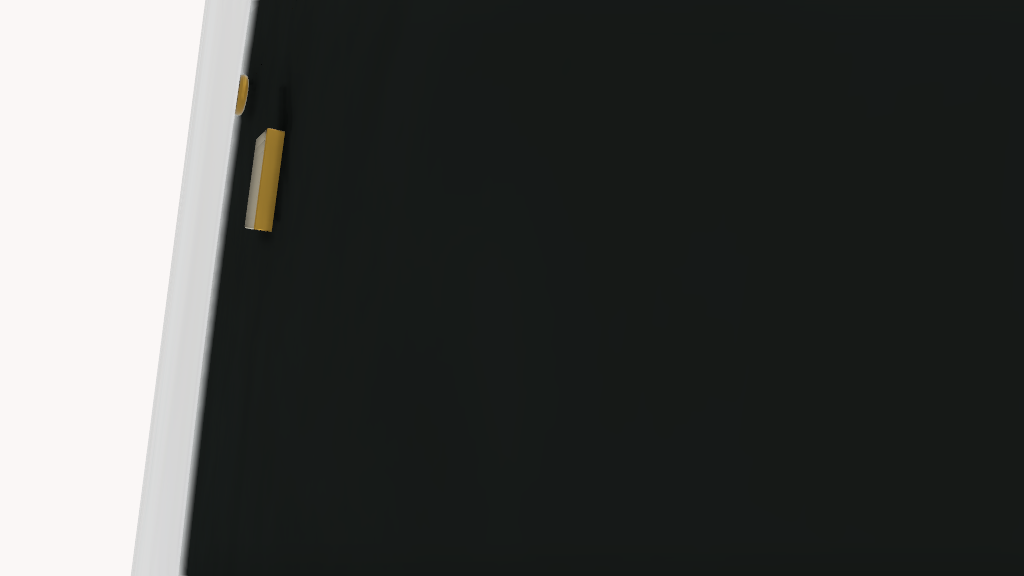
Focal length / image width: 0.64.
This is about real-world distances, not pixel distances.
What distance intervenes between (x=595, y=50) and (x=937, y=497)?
0.467 feet

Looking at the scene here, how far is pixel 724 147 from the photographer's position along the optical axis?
14.0 centimetres

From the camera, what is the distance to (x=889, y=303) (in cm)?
10.4

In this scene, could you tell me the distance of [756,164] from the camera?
5.19 inches

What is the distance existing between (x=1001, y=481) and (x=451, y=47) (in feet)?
0.88

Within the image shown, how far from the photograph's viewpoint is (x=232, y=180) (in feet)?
4.86

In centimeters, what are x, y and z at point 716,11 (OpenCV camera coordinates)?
(4.6, -6.2, 14.7)

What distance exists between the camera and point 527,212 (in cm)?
21.6

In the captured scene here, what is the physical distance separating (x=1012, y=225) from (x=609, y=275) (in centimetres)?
9.2

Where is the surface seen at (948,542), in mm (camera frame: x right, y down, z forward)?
(62, 36, 93)

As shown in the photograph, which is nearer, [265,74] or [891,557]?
[891,557]

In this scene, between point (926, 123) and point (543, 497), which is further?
point (543, 497)

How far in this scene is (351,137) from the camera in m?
0.46

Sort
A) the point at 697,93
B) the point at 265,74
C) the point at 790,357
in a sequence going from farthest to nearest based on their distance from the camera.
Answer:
the point at 265,74 → the point at 697,93 → the point at 790,357

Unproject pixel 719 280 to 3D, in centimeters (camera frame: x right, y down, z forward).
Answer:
(4.3, -0.2, 13.7)

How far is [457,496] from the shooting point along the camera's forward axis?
238mm

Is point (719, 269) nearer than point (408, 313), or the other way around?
point (719, 269)

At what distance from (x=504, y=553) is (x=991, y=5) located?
0.587 feet

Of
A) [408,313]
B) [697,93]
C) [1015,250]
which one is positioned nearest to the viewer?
[1015,250]

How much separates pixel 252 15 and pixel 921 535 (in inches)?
67.26

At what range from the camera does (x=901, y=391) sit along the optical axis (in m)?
0.10

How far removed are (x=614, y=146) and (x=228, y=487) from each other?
33.79 inches

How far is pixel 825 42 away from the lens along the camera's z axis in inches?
4.75
